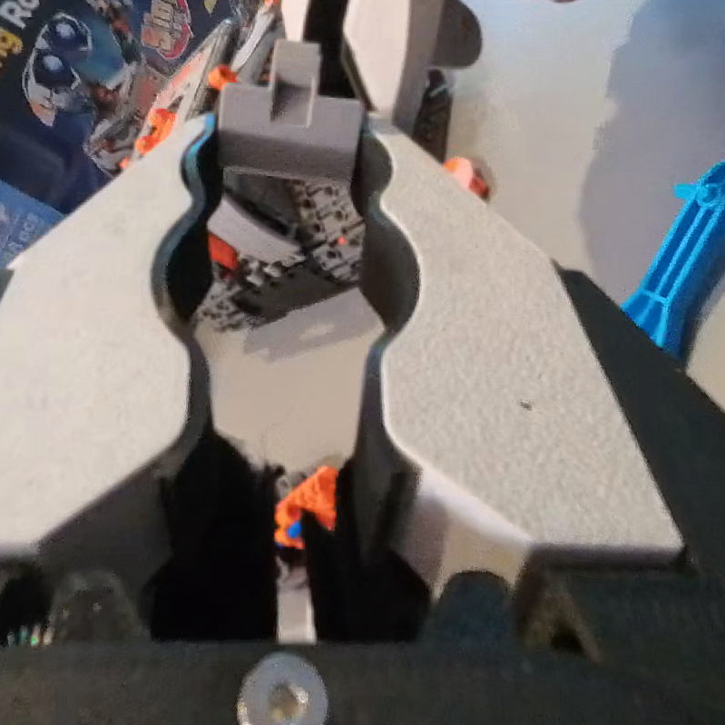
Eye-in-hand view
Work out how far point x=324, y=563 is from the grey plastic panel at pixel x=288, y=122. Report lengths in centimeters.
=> About 20.9 cm, straight-line.
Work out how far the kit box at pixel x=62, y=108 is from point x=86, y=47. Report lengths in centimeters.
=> About 5.0 cm, straight-line.
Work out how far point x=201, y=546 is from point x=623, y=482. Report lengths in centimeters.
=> About 17.7 cm, straight-line.
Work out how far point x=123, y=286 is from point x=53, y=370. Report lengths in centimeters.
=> About 1.5 cm, straight-line.
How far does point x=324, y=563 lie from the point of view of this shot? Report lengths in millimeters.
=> Roughly 296 mm from the viewpoint.
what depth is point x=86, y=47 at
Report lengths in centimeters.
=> Maybe 45.2 cm.
